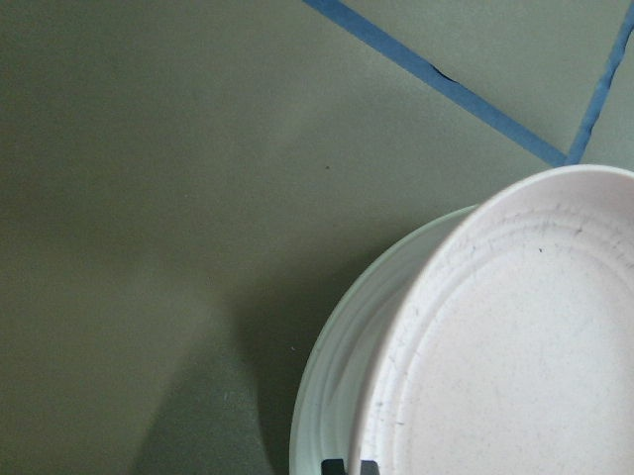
1. Is the point at (219, 249) in excess of 10cm from the lens? Yes or no?
Yes
2. Is the point at (171, 126) in excess of 13cm from the lens? Yes or no?
Yes
3. Is the point at (225, 44) in excess of 12cm from the lens? Yes or no?
Yes
4. Is the point at (180, 334) in excess of 40cm from the lens? Yes or no?
No
5. Is the point at (234, 332) in excess of 35cm from the lens? Yes or no?
No
6. Is the point at (509, 245) in excess of 9.6cm from the lens? Yes or no?
Yes
